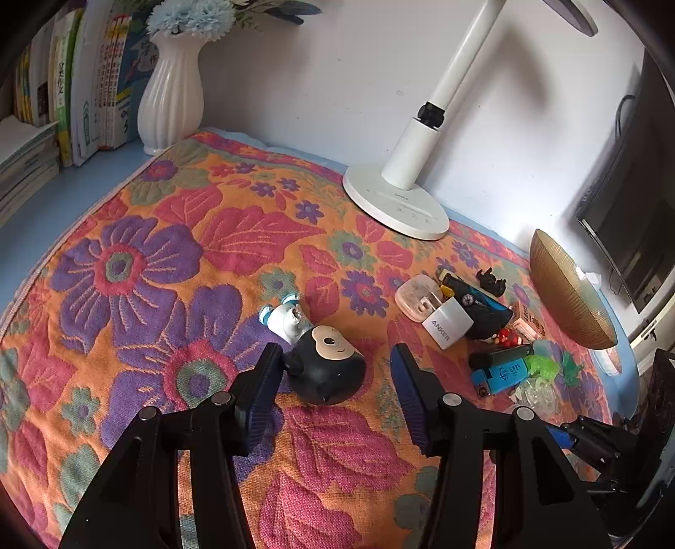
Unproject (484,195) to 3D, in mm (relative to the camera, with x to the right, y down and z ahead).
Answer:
(290, -169, 423)

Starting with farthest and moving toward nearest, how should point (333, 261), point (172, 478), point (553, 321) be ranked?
point (553, 321)
point (333, 261)
point (172, 478)

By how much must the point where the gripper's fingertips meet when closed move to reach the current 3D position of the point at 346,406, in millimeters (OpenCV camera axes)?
(7, 34, 2)

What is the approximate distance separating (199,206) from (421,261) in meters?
0.221

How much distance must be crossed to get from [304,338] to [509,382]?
0.179m

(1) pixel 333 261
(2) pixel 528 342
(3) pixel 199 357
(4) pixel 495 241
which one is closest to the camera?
(3) pixel 199 357

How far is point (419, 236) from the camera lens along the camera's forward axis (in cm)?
28.4

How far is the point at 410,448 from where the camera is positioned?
12.5cm

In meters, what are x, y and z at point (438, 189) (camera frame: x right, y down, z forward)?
(0.191, -0.170, 0.428)

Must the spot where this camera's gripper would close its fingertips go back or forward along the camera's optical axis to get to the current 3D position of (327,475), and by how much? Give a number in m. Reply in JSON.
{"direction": "back", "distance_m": 0.029}

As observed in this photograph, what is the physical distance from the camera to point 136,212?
0.531 ft

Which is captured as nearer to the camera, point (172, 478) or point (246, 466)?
point (172, 478)

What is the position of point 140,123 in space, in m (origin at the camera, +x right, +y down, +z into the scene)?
(-0.242, -0.198, 0.208)

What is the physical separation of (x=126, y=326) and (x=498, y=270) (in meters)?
0.425

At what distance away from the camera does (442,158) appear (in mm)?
385

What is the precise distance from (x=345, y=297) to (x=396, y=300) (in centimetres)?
4.3

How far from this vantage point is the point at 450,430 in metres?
0.063

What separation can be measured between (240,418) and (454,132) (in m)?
0.465

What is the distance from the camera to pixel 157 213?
6.70 inches

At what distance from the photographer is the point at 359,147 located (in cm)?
38.1

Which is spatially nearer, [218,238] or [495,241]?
[218,238]

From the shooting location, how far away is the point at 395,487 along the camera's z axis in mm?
105

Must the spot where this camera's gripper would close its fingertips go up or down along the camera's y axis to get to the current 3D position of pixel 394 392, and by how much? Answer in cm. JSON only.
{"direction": "down", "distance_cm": 3.4}

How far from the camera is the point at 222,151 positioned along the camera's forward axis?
0.893 feet

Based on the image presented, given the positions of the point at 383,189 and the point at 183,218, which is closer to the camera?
the point at 183,218

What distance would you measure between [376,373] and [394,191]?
252 millimetres

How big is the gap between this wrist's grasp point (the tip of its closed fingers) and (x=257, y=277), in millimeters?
76
